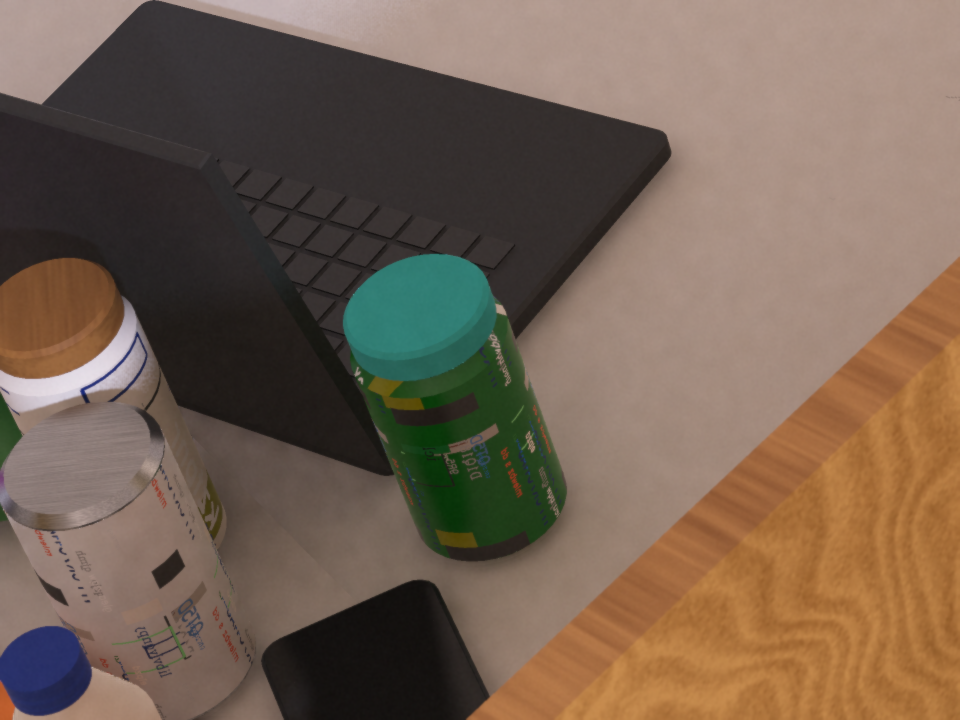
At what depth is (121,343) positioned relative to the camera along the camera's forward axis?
140.4 cm

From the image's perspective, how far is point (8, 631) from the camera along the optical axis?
58.48 inches

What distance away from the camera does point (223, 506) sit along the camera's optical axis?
1.505 m

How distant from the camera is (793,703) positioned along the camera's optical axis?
1.000m

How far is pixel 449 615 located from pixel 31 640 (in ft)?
0.678

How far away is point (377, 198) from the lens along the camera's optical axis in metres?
1.604

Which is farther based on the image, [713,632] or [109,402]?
[109,402]

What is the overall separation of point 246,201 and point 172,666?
29.7cm

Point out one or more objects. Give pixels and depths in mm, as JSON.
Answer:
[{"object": "laptop", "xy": [316, 193], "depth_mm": 1616}]

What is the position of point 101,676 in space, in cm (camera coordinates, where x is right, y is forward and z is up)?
(-13.3, 127.6, -11.1)

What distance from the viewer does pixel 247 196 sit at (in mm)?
1629

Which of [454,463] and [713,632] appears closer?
[713,632]

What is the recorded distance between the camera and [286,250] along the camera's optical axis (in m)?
1.593

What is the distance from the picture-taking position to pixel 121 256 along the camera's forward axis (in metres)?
1.453

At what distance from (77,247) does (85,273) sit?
62 millimetres

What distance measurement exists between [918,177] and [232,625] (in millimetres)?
358

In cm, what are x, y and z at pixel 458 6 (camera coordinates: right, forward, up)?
(-1.0, 171.4, 16.6)

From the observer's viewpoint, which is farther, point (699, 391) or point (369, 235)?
point (369, 235)
